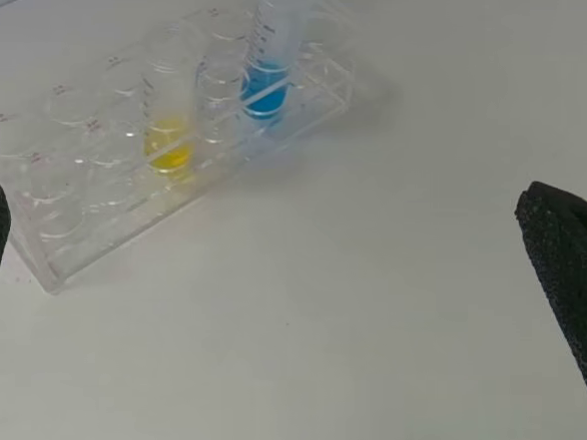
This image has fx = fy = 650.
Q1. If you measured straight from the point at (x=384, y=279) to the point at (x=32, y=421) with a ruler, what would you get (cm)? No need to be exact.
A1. About 21 cm

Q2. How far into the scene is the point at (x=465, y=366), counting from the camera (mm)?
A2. About 357 mm

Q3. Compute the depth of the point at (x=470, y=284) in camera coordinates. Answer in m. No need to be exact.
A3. About 0.39 m

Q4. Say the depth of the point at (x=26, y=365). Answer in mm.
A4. About 331 mm

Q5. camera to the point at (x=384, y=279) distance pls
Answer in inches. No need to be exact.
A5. About 15 in

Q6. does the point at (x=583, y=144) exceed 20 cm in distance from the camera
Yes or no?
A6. Yes

